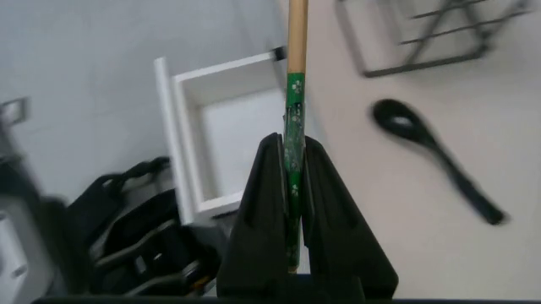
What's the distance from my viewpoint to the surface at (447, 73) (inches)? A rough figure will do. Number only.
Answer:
14
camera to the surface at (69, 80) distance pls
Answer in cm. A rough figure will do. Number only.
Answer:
129
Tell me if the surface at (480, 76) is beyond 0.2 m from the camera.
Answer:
Yes.
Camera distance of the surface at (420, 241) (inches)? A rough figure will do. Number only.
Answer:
12
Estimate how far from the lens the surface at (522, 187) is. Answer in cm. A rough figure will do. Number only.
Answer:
32
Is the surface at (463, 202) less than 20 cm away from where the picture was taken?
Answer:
No.
